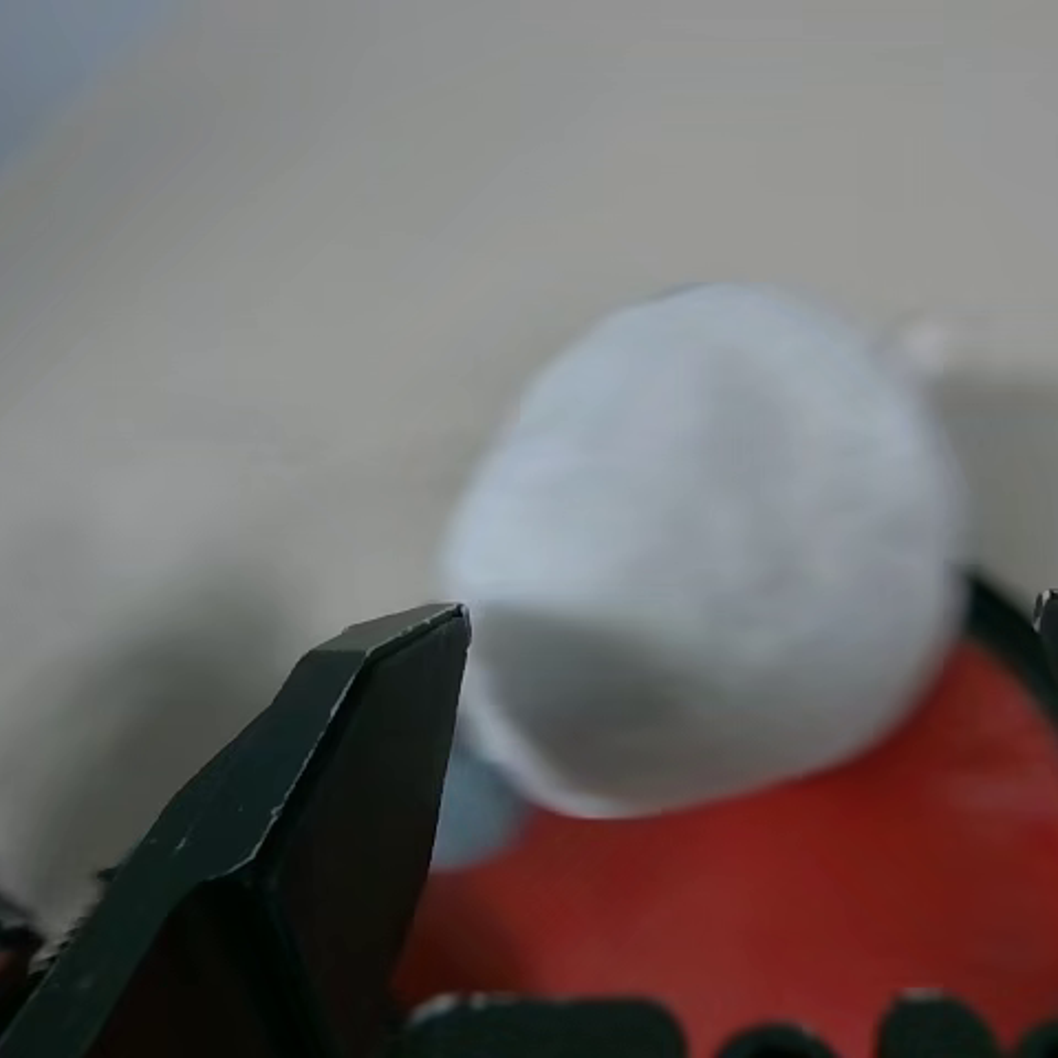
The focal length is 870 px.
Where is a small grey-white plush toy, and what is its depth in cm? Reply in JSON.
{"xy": [702, 556], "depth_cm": 10.5}
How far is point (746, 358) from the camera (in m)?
0.115
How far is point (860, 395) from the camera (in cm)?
11.2
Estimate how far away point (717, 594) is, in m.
0.104
